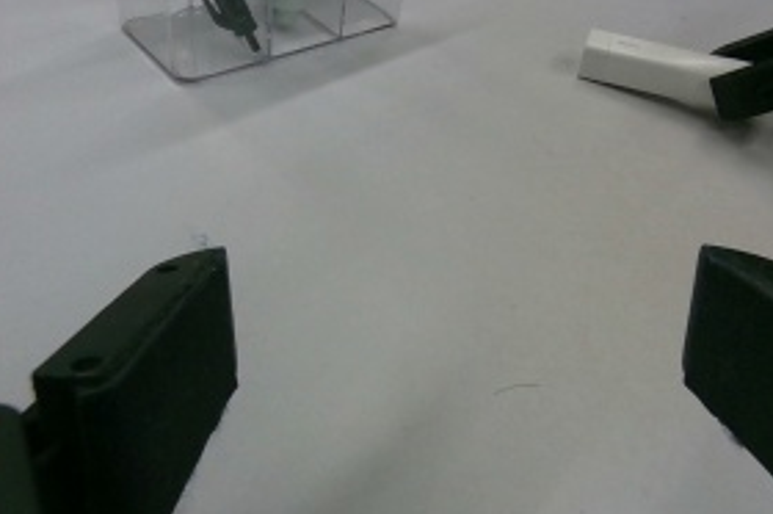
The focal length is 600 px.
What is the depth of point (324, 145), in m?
0.242
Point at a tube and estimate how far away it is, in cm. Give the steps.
Pixel: (644, 62)
Endpoints: (656, 94), (667, 45)
Size in pixels = sqrt((667 - 656)^2 + (94 - 45)^2) = 50 px
Actual size ≈ 2.5 cm
Depth = focal length * actual size / size in pixels = 600 * 2.5 / 50 = 30.0 cm
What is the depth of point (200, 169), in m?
0.219
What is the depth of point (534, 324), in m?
0.198
